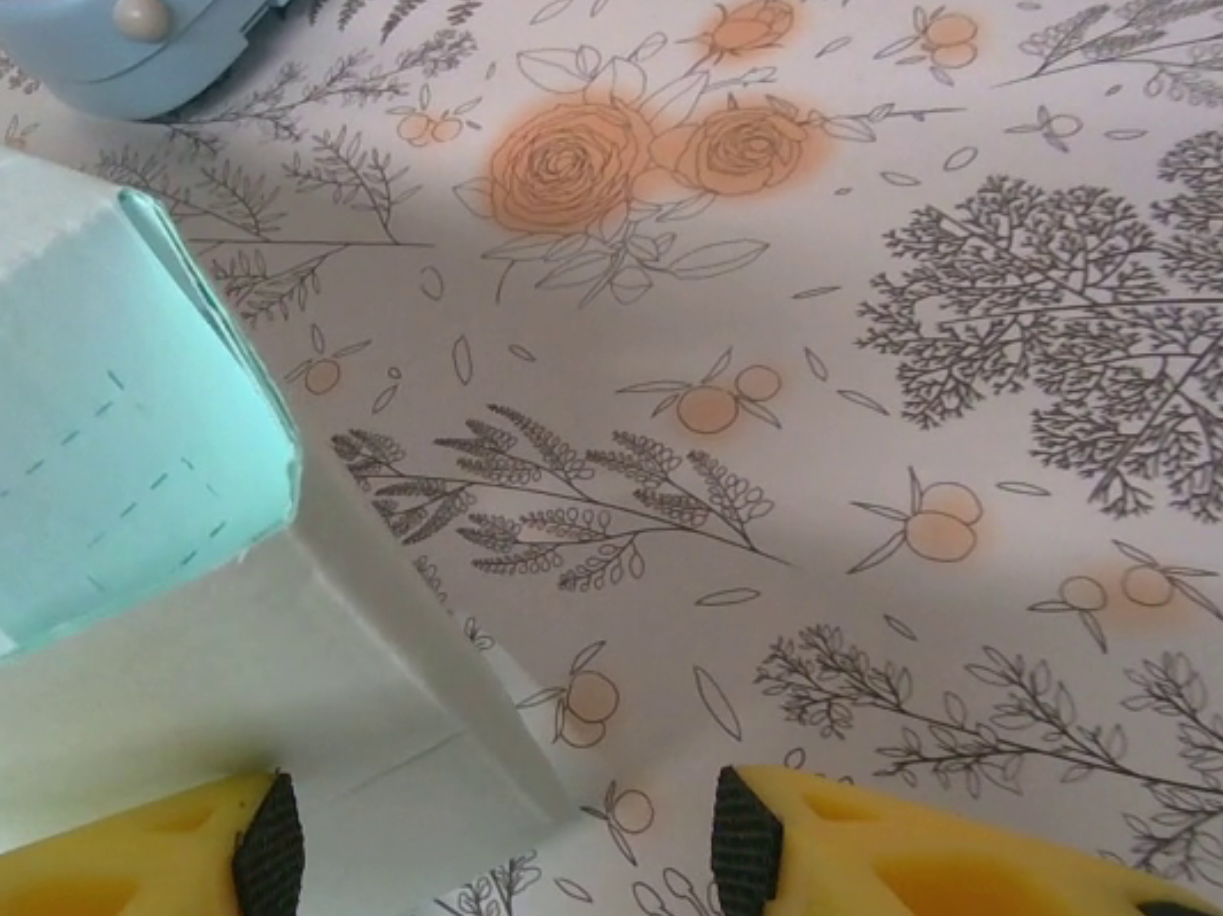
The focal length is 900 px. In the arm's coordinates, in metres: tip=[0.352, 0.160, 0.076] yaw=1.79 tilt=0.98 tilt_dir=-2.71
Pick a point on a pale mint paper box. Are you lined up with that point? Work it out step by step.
Pale mint paper box: pixel (40, 666)
Where the gripper would land if lowered straight down: (623, 865)
Error right in the image ≈ -0.031 m
Error up in the image ≈ 0.009 m
Image right, in the arm's axes = (cos(yaw), sin(yaw)) = (cos(1.79), sin(1.79)) = (-0.217, 0.976)
Image up, in the arm's axes = (-sin(yaw), cos(yaw)) = (-0.976, -0.217)
Move = error right × image right + error up × image up = -0.031 × (-0.217, 0.976) + 0.009 × (-0.976, -0.217) = (-0.002, -0.032) m
New position = tip + move = (0.352, 0.160) + (-0.002, -0.032) = (0.350, 0.128) m
Length of the move = √((-0.002)² + (-0.032)²) = 0.032 m
Lined up (within 0.02 m)? 0.032 ≥ 0.02, so no
